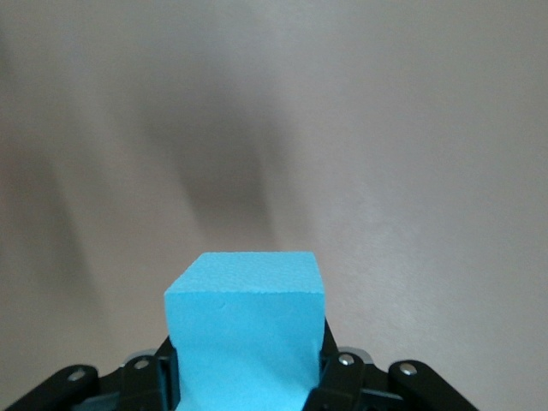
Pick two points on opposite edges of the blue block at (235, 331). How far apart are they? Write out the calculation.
True span ≈ 5.5 cm
Endpoints: (169, 331), (323, 331)
Span in the image = 323 - 169 = 154 px
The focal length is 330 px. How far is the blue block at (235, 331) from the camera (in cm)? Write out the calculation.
Distance from the camera = focal length * true span / span in the image = 330 * 5.5 / 154 = 11.8 cm
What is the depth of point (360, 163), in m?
0.30
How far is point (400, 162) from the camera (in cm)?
29.5
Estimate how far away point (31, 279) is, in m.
0.33
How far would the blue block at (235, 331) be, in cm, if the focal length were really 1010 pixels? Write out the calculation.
Distance from the camera = focal length * true span / span in the image = 1010 * 5.5 / 154 = 36.1 cm
